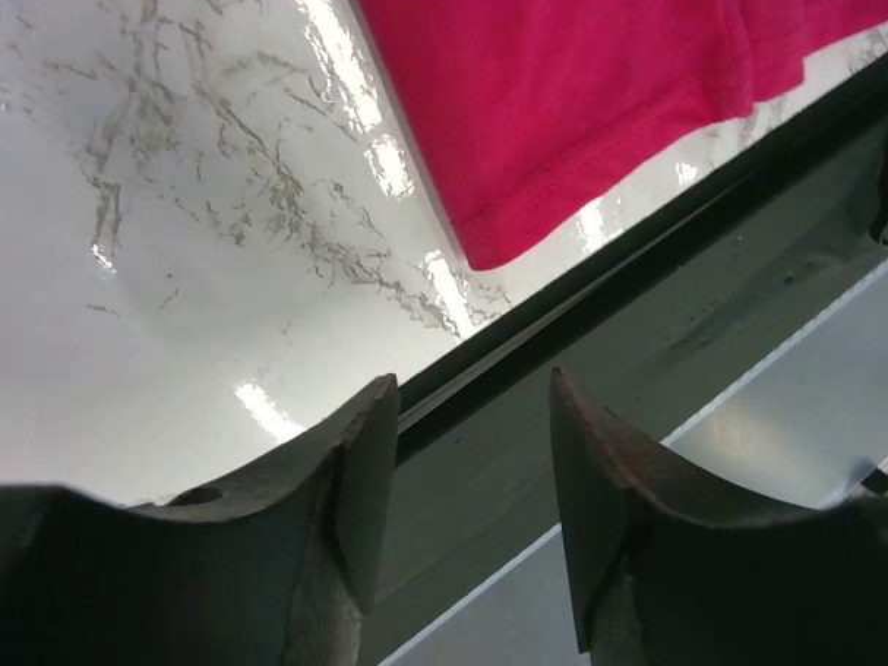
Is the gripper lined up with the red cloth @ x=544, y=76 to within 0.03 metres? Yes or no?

no

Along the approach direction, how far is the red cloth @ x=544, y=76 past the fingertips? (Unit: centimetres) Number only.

7.4

